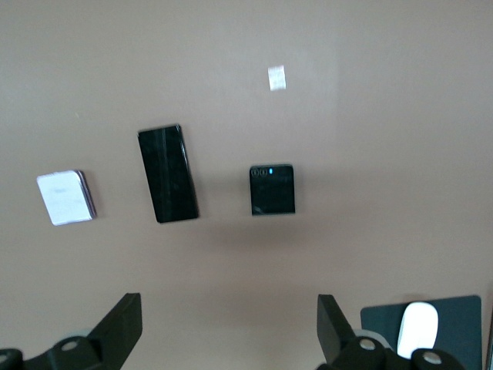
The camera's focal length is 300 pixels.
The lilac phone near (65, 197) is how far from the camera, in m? About 0.501 meters.
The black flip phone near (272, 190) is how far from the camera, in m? About 0.479 meters.
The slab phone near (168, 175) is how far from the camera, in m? About 0.489 meters.
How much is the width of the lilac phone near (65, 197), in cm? About 8.1 centimeters.
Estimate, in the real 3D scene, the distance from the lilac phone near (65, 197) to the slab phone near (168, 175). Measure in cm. About 18.3 centimeters.
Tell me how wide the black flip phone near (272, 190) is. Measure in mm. About 70 millimeters.
